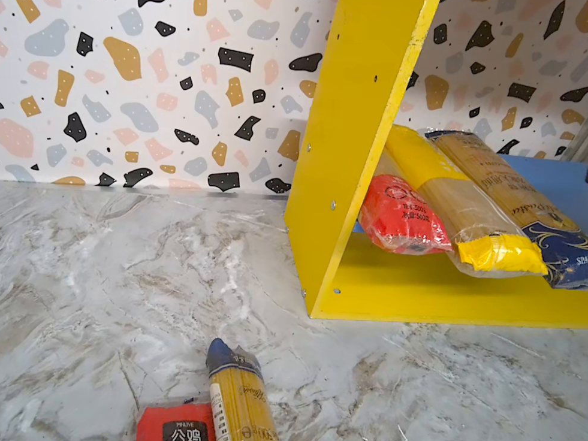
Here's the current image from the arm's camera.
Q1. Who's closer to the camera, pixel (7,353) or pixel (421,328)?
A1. Pixel (7,353).

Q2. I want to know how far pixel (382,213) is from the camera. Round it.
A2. 39 cm.

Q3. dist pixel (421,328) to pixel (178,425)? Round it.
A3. 34 cm.

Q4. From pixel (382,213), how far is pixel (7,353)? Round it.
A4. 40 cm.

